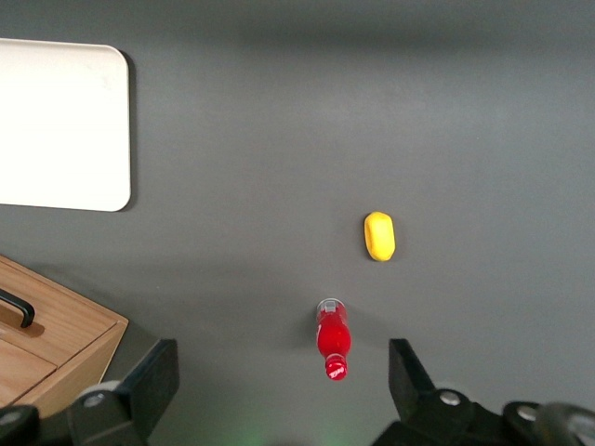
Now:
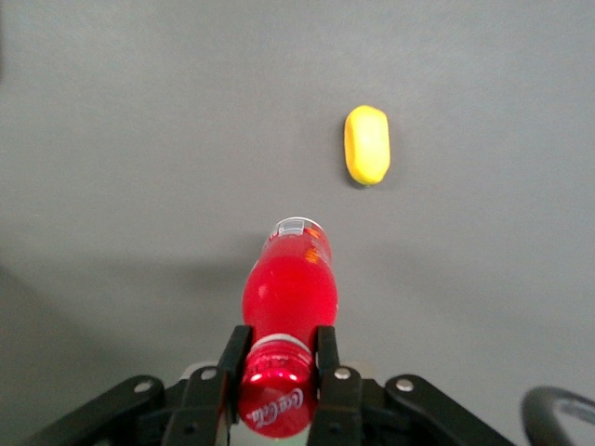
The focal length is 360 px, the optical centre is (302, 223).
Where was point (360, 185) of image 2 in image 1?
[376, 260]
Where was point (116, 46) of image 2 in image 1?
[212, 177]
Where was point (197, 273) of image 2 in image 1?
[266, 321]
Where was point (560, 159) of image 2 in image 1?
[511, 236]
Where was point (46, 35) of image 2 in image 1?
[167, 172]
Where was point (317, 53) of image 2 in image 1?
[344, 176]
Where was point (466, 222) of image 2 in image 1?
[449, 280]
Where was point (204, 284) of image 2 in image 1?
[272, 328]
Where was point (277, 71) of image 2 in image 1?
[318, 188]
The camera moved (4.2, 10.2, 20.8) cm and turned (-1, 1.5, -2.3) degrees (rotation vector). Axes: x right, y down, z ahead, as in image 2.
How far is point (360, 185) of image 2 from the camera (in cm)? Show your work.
Match in image 1: (376, 260)
Lens distortion: small
With the camera's turn undone = (376, 260) rotated by (1, -1.5, 2.3) degrees = (365, 256)
Shift in y = 256 - 185 = 71 px
Pixels from centre = 256 - 223 = 33 px
Depth = (focal length · move down - pixels from centre · move ahead) / shift = (360 · 10.2 - 33 · 20.8) / 71 = (3672 - 686.4) / 71 = 2985.6 / 71 = 42.1 cm
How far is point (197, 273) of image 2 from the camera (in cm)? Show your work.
Match in image 1: (266, 321)
Lens distortion: small
With the camera's turn undone = (266, 321) rotated by (1, -1.5, 2.3) degrees = (253, 313)
Shift in x = 253 - 197 = 56 px
Pixels from centre = 253 - 302 = -49 px
Depth = (focal length · move right - pixels from centre · move ahead) / shift = (360 · 4.2 - (-49) · 20.8) / 56 = (1512 - (-1019.2)) / 56 = 2531.2 / 56 = 45.2 cm
